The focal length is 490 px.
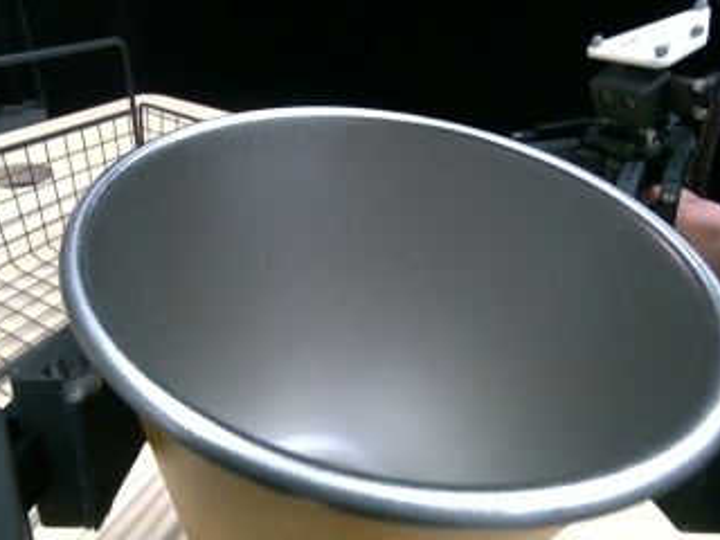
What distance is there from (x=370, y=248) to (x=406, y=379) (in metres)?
0.031

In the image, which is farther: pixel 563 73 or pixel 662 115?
pixel 563 73

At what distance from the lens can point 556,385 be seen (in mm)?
82

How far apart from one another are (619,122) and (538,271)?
0.288 meters

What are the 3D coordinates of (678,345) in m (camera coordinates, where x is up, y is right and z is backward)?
(-0.010, 0.040, -0.065)

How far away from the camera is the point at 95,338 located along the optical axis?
0.046m

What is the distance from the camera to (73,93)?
130.7 centimetres

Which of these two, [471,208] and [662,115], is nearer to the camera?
[471,208]

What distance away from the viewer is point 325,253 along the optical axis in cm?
10.1

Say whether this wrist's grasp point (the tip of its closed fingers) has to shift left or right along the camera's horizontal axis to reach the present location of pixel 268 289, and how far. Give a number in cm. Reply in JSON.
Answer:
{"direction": "left", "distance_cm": 1.9}

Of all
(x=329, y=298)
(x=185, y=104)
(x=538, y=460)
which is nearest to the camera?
(x=538, y=460)

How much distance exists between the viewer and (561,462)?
0.250 ft

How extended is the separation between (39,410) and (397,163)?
2.80 inches

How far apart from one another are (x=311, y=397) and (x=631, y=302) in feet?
0.234

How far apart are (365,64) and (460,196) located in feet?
2.309

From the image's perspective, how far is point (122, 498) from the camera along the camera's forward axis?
7.23 inches

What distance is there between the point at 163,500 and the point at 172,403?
0.177 m

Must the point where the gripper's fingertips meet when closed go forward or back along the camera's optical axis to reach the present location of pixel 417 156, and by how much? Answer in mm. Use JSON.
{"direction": "back", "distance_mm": 21}

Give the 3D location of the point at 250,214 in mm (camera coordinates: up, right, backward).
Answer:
(10, -20, -90)

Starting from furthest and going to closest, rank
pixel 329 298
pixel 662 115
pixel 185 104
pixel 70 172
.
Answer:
1. pixel 185 104
2. pixel 70 172
3. pixel 662 115
4. pixel 329 298

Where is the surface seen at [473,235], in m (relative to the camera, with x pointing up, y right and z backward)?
(0.007, 0.021, -0.095)

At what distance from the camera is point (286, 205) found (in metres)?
0.093

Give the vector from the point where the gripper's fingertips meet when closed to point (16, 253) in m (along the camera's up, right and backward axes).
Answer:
(0.018, -0.219, -0.179)

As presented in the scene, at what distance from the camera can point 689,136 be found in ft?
1.014

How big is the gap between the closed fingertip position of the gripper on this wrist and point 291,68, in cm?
79.1

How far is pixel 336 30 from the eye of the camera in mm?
738
